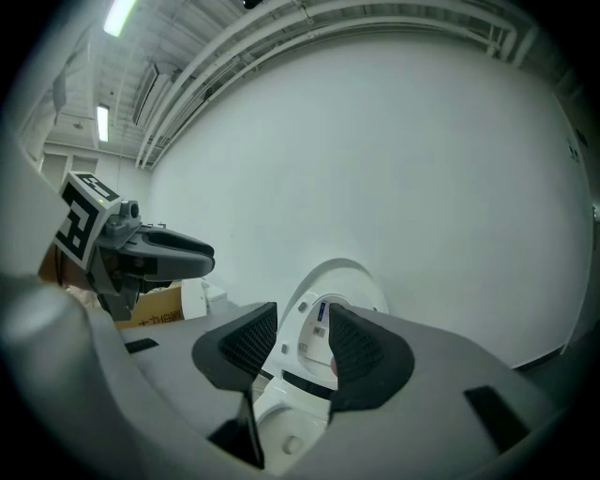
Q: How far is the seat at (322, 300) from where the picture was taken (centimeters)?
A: About 54.9 centimeters
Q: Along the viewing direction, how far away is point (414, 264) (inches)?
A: About 18.4 inches
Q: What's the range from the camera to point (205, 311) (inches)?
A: About 25.6 inches
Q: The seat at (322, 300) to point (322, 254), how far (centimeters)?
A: About 19.7 centimeters
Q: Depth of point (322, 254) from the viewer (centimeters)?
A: About 62.4 centimeters
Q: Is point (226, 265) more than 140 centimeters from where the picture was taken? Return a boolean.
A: False
